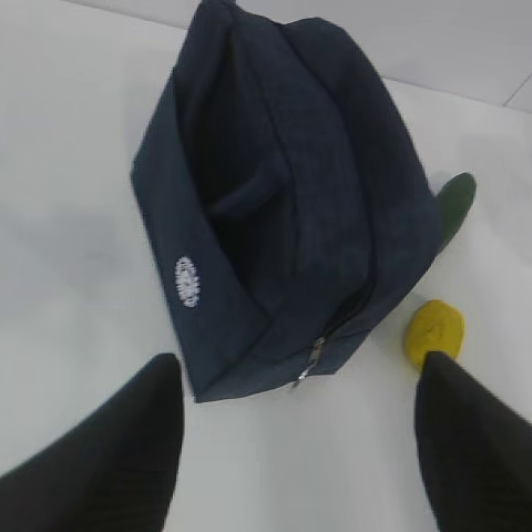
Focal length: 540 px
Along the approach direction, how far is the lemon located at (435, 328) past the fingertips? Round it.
Looks like 31 centimeters.
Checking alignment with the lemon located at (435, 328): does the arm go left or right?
It's right for the lemon located at (435, 328).
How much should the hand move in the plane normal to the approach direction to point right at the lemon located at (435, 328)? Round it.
Shift 12 centimeters right and 16 centimeters down.
